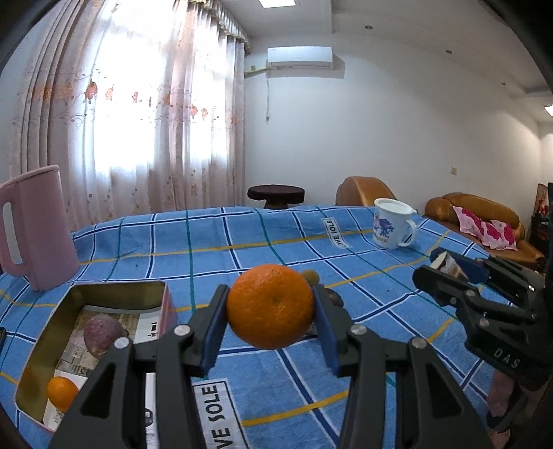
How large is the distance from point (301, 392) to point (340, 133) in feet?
8.47

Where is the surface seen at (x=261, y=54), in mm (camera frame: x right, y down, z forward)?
(-118, -2341, 1970)

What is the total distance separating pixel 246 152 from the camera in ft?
8.18

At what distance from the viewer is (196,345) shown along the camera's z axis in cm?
6.9

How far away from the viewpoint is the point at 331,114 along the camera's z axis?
6.991ft

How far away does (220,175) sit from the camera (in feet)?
6.75

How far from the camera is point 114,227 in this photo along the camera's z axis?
14.32 inches

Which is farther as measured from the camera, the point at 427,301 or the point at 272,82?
the point at 272,82

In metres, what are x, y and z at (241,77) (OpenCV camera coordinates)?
(-0.338, -1.889, 1.970)

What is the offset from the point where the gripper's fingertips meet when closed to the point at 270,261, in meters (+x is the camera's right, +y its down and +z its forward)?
(0.001, 0.009, 0.233)

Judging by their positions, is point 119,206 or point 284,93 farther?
point 284,93

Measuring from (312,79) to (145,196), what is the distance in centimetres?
226.8

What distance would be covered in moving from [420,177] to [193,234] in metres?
2.80

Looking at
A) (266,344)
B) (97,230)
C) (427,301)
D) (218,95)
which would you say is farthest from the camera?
(218,95)

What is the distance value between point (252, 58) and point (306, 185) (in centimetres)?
187.8

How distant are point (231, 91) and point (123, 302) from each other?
2366 millimetres

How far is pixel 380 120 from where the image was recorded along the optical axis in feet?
6.60

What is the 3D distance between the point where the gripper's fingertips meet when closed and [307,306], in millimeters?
37

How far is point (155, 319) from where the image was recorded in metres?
0.21

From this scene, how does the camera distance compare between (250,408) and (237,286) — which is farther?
(250,408)

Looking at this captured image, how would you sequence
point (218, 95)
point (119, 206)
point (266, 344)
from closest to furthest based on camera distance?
point (266, 344) < point (119, 206) < point (218, 95)

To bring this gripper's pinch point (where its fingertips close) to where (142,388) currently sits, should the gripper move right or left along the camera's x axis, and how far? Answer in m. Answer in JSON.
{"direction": "left", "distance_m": 0.049}

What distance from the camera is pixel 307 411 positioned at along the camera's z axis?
0.406ft

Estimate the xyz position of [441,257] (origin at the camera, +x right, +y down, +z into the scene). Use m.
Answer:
(0.130, 0.016, 0.120)

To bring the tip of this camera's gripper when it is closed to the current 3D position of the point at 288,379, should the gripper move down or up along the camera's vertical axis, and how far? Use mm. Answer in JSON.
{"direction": "down", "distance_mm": 93}

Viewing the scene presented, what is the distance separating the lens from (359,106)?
2008mm

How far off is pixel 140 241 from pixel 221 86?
205.2 centimetres
